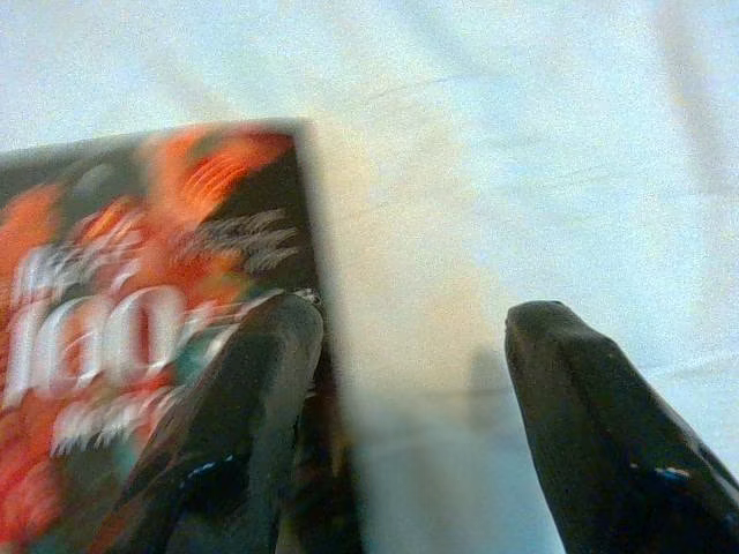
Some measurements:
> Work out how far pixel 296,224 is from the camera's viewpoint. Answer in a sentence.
Relative to the camera, pixel 296,224 sits at a depth of 13.8 cm.
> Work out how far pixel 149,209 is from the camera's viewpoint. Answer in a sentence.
Relative to the camera, pixel 149,209 sits at a depth of 14.0 cm.
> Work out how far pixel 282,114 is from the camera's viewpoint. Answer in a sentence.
Relative to the camera, pixel 282,114 sits at a depth of 16.8 cm.
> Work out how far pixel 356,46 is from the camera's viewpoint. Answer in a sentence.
Relative to the camera, pixel 356,46 sits at a depth of 18.4 cm.
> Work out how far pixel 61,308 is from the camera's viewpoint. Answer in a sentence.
Relative to the camera, pixel 61,308 sits at a depth of 12.8 cm.
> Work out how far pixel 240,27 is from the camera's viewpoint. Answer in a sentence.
Relative to the camera, pixel 240,27 sits at a depth of 19.0 cm.
